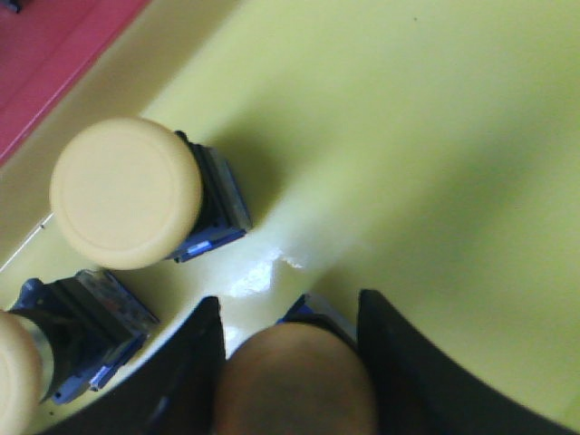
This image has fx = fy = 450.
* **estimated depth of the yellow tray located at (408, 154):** 18 cm
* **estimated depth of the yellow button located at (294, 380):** 10 cm
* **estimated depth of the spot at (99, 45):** 16 cm
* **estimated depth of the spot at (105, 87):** 17 cm
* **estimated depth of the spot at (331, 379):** 10 cm
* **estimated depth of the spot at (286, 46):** 19 cm
